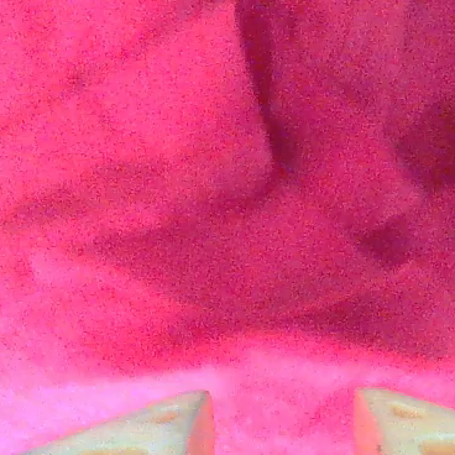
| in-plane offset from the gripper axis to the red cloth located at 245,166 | left: 9 mm, then up: 36 mm |
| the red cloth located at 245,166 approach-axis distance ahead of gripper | 42 mm |
